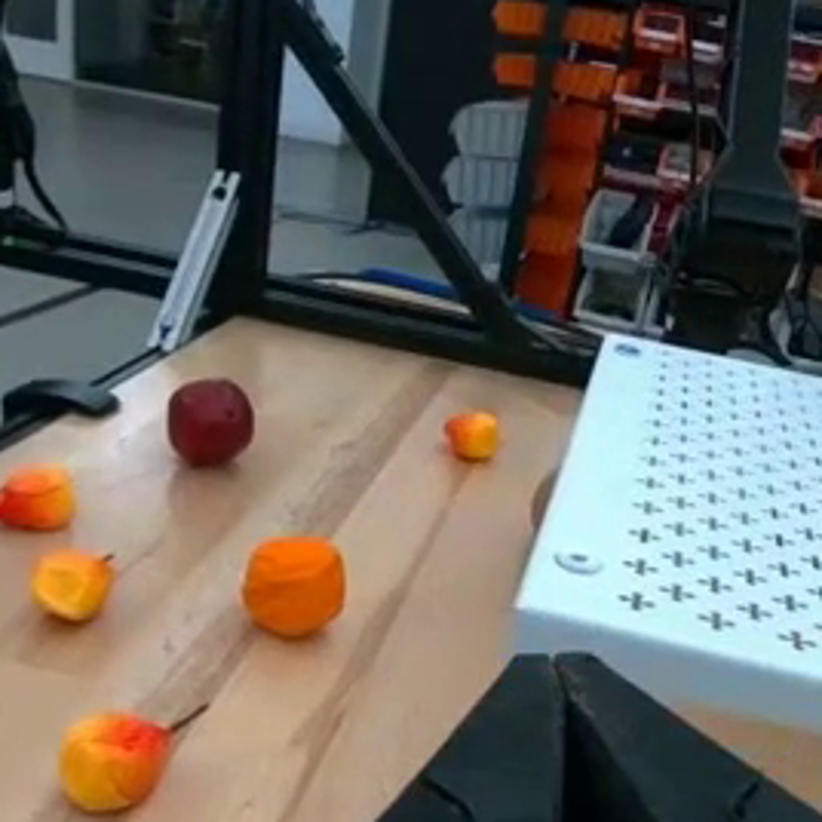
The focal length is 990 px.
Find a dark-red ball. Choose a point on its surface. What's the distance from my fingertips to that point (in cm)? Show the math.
Where the fingertips would meet: pixel (548, 692), depth ≈ 10.9 cm
Dark-red ball: pixel (213, 421), depth ≈ 52.6 cm
Forward = object depth − fingertip depth = 52.6 − 10.9 = 41.7 cm
Right of the fingertips ≈ -13.8 cm
Down from the fingertips ≈ -7.3 cm
Distance = √(forward² + right² + down²) = √(41.7² + (-13.8)² + (-7.3)²) = 44.5 cm
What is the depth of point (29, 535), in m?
0.45
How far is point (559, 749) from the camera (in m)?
0.08
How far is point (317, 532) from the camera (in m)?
0.49
